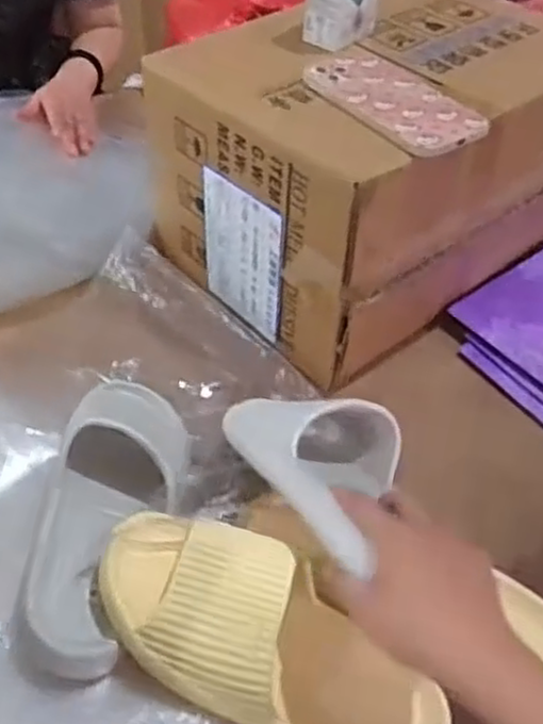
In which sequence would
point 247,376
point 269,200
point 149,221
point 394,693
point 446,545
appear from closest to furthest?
point 446,545, point 394,693, point 269,200, point 247,376, point 149,221

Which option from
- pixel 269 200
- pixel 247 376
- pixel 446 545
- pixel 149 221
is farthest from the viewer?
pixel 149 221

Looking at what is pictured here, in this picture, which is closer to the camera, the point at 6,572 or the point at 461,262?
the point at 6,572

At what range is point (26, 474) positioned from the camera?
0.614 metres

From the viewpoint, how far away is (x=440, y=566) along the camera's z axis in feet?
1.509

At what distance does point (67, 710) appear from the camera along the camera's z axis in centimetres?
50.0

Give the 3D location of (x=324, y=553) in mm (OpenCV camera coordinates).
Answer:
(34, 122, 516)

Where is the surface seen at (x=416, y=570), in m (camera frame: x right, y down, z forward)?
(0.082, 0.117, 0.456)

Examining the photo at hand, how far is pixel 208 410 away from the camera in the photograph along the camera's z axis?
27.18 inches

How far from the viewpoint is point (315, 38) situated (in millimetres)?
705

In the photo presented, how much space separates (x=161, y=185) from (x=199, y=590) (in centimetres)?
42.8

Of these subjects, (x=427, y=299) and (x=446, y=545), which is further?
(x=427, y=299)

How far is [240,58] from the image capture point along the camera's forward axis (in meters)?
0.675

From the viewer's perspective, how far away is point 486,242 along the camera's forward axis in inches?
29.52

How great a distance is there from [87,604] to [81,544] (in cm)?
4.2

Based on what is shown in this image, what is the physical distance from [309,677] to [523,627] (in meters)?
0.168

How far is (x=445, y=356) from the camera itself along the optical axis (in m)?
0.771

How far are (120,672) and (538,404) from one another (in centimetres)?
43.0

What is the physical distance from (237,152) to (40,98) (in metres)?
0.471

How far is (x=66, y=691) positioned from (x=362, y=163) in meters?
0.422

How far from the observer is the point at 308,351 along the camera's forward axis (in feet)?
2.368

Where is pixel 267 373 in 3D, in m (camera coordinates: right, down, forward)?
(-0.004, 0.010, 0.731)

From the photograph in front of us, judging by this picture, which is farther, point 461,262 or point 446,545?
point 461,262
